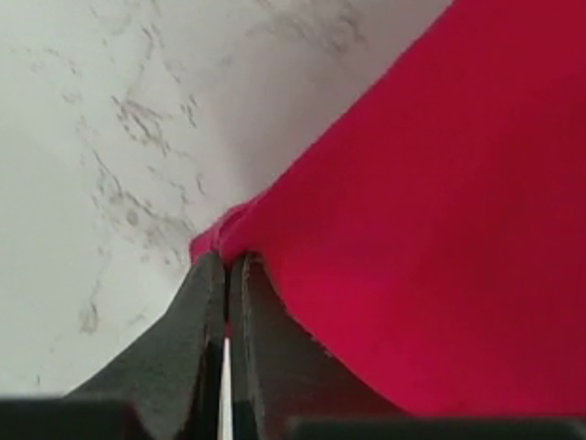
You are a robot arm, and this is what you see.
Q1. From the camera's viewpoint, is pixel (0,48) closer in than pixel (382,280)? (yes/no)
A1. No.

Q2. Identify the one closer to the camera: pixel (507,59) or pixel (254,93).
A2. pixel (507,59)

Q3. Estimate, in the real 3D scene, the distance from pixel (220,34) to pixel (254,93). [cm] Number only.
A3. 2.0

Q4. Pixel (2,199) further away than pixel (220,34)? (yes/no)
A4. Yes.

